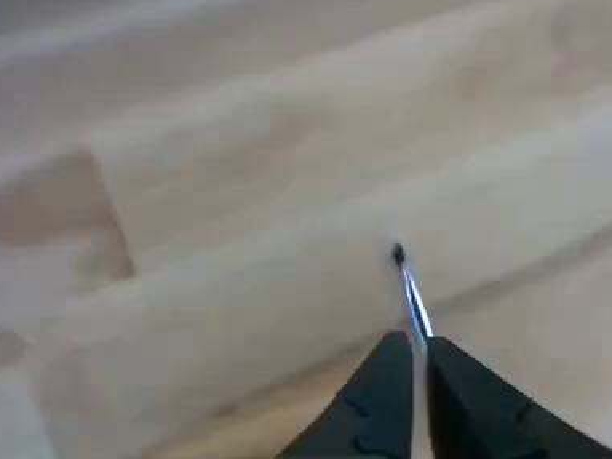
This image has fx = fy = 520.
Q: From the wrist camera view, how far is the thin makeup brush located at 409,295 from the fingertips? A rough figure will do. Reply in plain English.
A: Measured from the fingertips, the thin makeup brush located at 409,295 is 0.04 m away.
